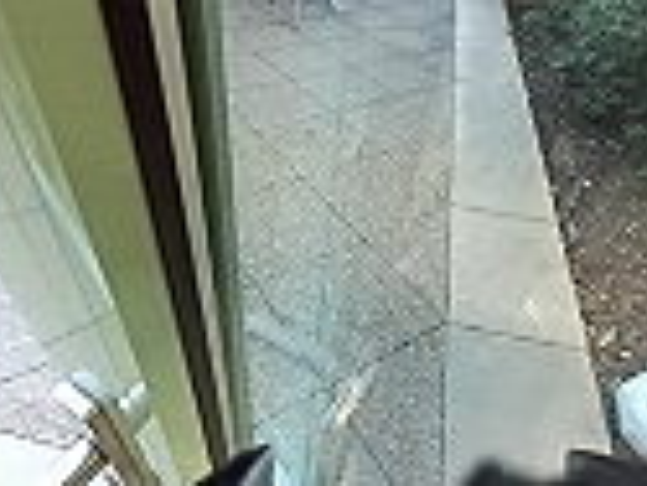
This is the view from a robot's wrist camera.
Relative to the camera, the surface at (163, 333) sits at a depth of 0.29 m.
Relative to the camera, the surface at (515, 297) sits at a depth of 1.37 m.
Relative to the camera, the surface at (639, 297) sits at a depth of 1.50 m.
Relative to the camera, the surface at (525, 199) sits at a depth of 1.71 m.
Relative to the camera, the surface at (458, 255) sits at a depth of 1.46 m.
